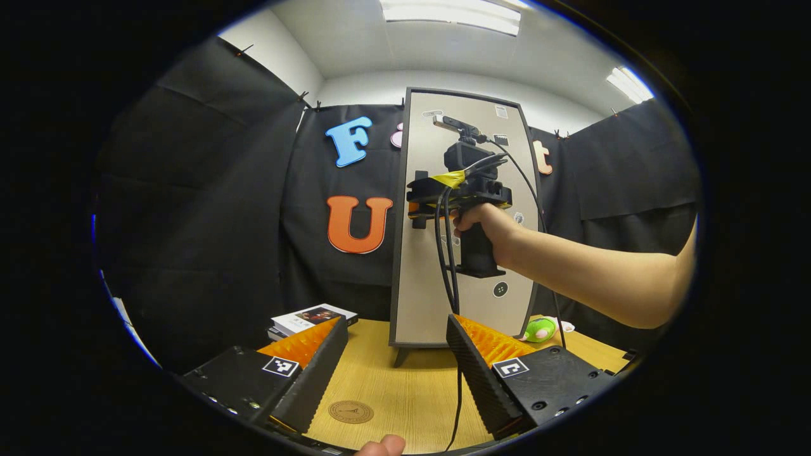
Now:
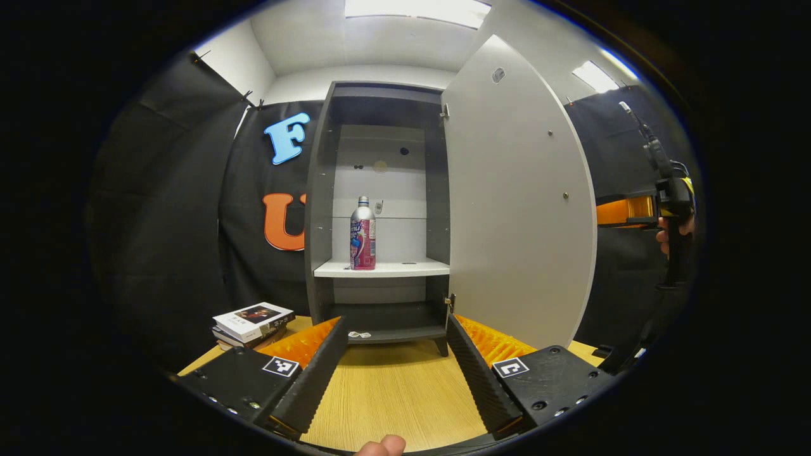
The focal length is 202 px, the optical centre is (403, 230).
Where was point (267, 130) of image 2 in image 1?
[329, 132]
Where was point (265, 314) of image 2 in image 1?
[328, 316]
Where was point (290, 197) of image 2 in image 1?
[356, 201]
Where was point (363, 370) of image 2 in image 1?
[425, 373]
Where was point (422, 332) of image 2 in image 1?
hidden
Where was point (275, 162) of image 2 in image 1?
[339, 164]
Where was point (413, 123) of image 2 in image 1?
hidden
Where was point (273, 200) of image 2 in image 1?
[337, 202]
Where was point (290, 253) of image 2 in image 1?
[354, 255]
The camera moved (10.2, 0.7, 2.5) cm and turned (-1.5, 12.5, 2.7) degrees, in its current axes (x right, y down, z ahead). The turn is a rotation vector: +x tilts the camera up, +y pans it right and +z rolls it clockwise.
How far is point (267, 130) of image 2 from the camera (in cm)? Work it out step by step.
Same point in image 1: (329, 132)
Lens distortion: too large to triangulate
Estimated depth ≈ 77.3 cm
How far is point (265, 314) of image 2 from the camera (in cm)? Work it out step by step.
Same point in image 1: (328, 316)
Lens distortion: too large to triangulate
Estimated depth ≈ 50.3 cm
